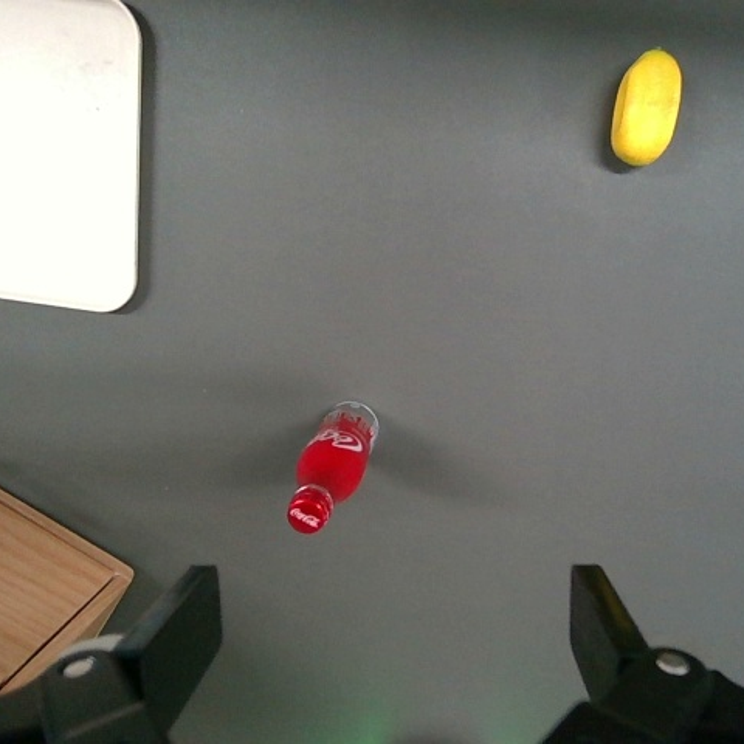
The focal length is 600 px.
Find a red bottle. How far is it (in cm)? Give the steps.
Location: (330, 468)
Opposite edges: (305, 451), (357, 484)
Size in the image = sqrt((357 - 305)^2 + (484 - 451)^2) = 62 px
Actual size ≈ 4.8 cm
Depth = focal length * actual size / size in the image = 600 * 4.8 / 62 = 46.5 cm
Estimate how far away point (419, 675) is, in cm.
65.7
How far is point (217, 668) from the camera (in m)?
0.662
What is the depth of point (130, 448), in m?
0.600
